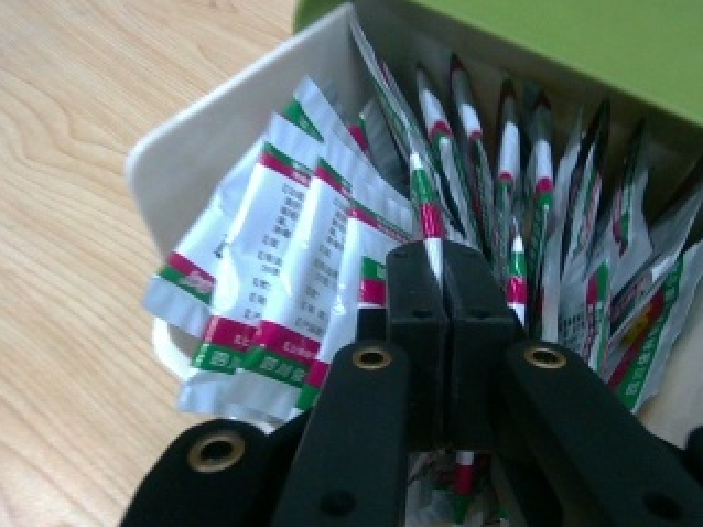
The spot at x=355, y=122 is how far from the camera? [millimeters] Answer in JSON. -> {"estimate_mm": 167}
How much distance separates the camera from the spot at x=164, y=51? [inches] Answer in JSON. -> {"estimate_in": 13.2}
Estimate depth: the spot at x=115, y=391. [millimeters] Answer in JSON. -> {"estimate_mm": 197}
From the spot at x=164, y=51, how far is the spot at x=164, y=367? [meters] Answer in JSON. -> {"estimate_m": 0.236}
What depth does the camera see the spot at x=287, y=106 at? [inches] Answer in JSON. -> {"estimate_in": 5.7}
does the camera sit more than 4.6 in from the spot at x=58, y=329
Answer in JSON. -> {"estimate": true}
